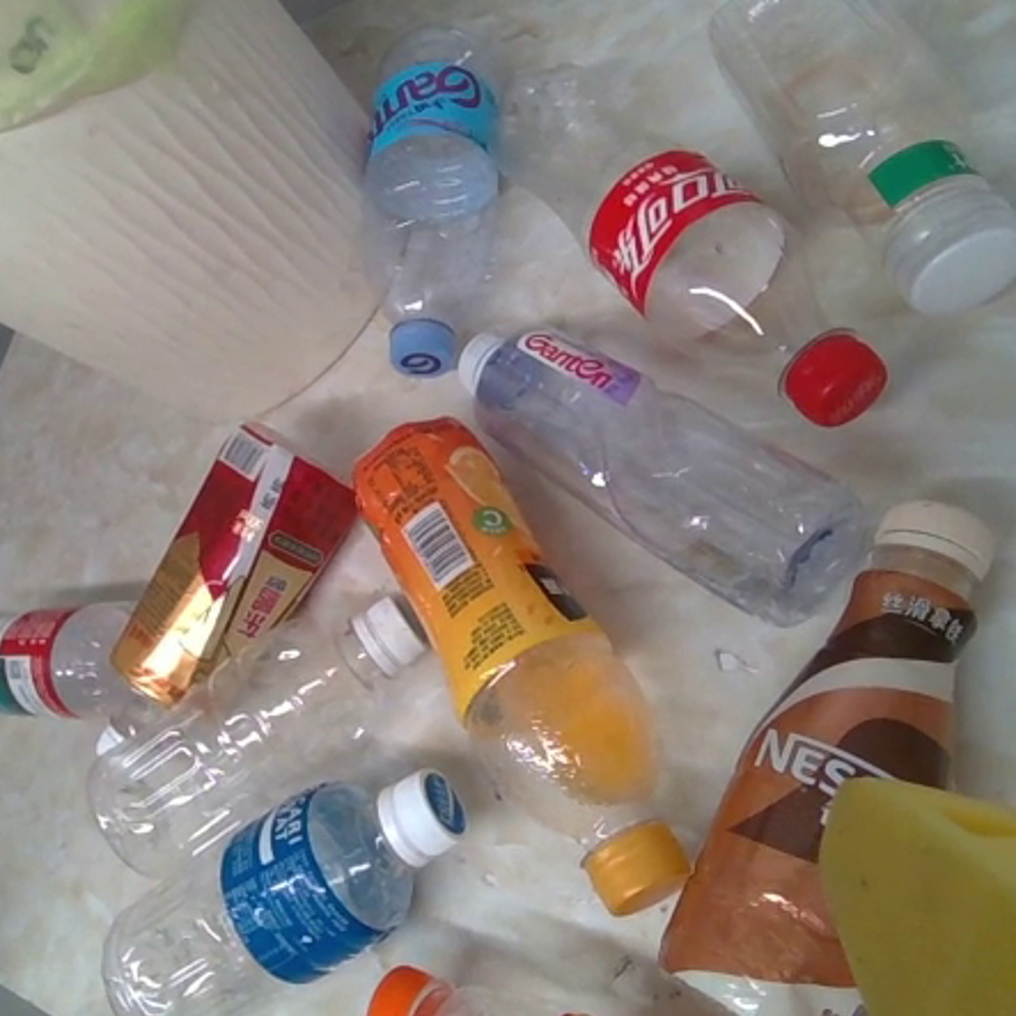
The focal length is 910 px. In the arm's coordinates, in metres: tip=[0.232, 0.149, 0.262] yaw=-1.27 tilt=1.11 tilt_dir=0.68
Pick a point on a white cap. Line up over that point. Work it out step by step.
White cap: pixel (425, 819)
Spot straight below the gripper: (884, 944)
Gap right in the image ≈ -0.133 m
Gap up in the image ≈ 0.046 m
Image right, in the arm's axes = (cos(yaw), sin(yaw)) = (cos(-1.27), sin(-1.27)) = (0.296, -0.955)
Image up, in the arm's axes = (-sin(yaw), cos(yaw)) = (0.955, 0.296)
Move = gap right × image right + gap up × image up = -0.133 × (0.296, -0.955) + 0.046 × (0.955, 0.296) = (0.005, 0.141) m
Goal = tip + move = (0.232, 0.149) + (0.005, 0.141) = (0.237, 0.290) m
Distance to move = √(0.005² + 0.141²) = 0.141 m
Already lined up (within 0.02 m)? 0.141 ≥ 0.02, so no
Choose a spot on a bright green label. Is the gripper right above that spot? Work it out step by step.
Bright green label: pixel (923, 163)
Spot straight below the gripper: (884, 944)
Gap right in the image ≈ 0.086 m
Gap up in the image ≈ 0.232 m
Image right, in the arm's axes = (cos(yaw), sin(yaw)) = (cos(-1.27), sin(-1.27)) = (0.296, -0.955)
Image up, in the arm's axes = (-sin(yaw), cos(yaw)) = (0.955, 0.296)
Move = gap right × image right + gap up × image up = 0.086 × (0.296, -0.955) + 0.232 × (0.955, 0.296) = (0.247, -0.013) m
Goal = tip + move = (0.232, 0.149) + (0.247, -0.013) = (0.479, 0.136) m
Distance to move = √(0.247² + (-0.013)²) = 0.247 m
Lined up (within 0.02 m)? 0.247 ≥ 0.02, so no
